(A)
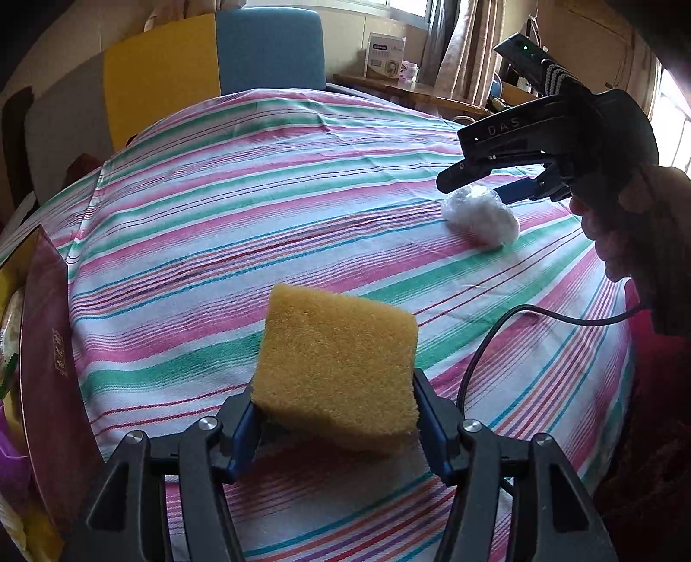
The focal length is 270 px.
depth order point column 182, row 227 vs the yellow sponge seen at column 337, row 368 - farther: Point column 182, row 227.
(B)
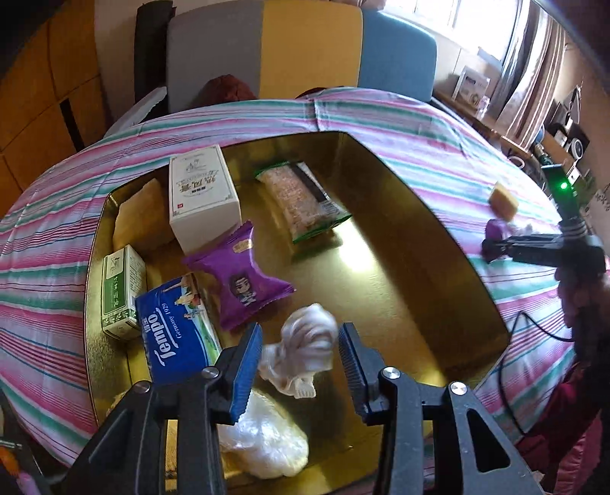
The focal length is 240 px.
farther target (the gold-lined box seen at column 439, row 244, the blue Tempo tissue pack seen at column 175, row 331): The gold-lined box.
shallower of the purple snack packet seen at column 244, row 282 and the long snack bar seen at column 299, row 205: The purple snack packet.
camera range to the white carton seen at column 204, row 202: 152 mm.
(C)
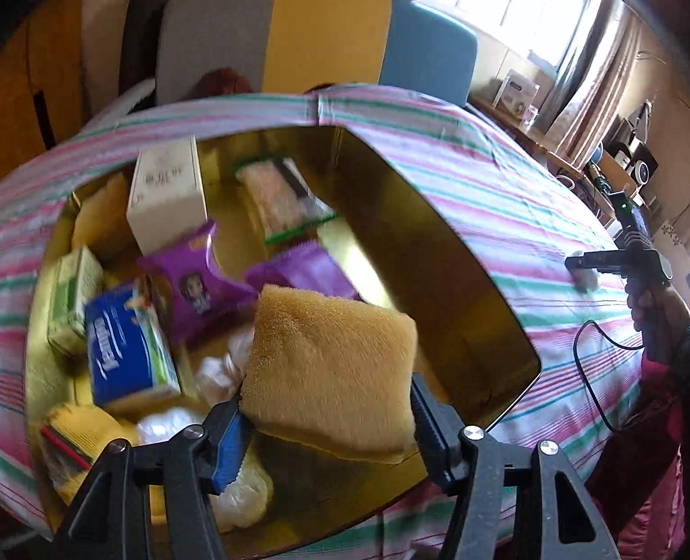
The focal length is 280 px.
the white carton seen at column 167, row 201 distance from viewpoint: 139 mm.
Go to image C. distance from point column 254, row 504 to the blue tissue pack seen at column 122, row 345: 106 mm.
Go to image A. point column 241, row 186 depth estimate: 228 mm.
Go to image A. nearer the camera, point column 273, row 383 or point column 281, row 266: Point column 273, row 383.
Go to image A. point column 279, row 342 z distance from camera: 95 mm.
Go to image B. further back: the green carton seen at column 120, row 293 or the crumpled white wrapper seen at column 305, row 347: The green carton.
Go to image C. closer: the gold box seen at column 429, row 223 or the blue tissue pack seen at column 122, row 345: The blue tissue pack.
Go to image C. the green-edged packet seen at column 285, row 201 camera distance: 194 mm.
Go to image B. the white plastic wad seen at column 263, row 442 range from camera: 99 mm.
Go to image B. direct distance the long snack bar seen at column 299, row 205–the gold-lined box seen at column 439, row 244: 125 mm.
